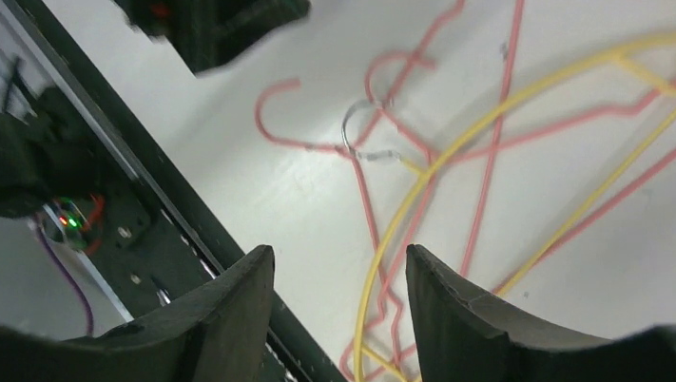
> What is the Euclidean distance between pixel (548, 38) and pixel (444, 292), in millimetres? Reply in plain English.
The 3D distance between pixel (548, 38) and pixel (444, 292) comes to 310 mm.
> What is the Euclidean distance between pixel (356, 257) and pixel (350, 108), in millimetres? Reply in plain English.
The 3D distance between pixel (356, 257) and pixel (350, 108) comes to 138 mm.
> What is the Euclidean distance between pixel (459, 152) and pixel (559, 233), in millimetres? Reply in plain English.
The 3D distance between pixel (459, 152) and pixel (559, 233) comes to 104 mm.
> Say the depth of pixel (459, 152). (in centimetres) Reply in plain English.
The camera is separated from pixel (459, 152) by 35.3 cm.
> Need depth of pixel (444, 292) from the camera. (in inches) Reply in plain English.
Along the camera's viewing axis, pixel (444, 292) is 3.8 in out.
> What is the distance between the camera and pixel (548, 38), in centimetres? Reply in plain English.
From where the picture was taken, pixel (548, 38) is about 32.9 cm away.
